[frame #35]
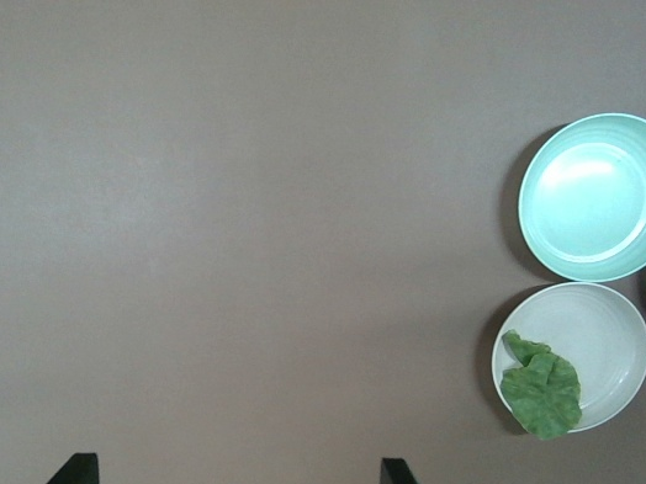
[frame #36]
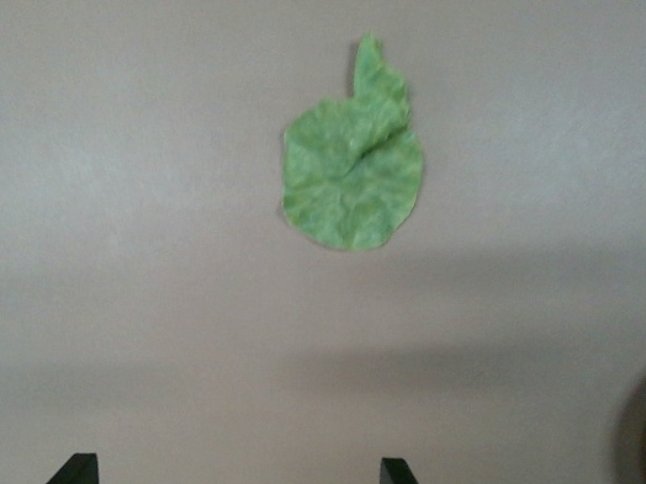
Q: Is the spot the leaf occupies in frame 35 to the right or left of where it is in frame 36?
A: Right
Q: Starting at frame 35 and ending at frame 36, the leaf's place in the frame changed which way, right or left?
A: Left
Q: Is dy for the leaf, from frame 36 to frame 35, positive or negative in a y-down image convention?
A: Positive
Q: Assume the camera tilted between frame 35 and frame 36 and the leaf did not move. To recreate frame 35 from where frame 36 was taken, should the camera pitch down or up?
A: Up
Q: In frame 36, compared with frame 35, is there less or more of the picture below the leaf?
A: More
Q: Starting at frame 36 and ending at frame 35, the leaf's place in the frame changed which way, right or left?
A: Right
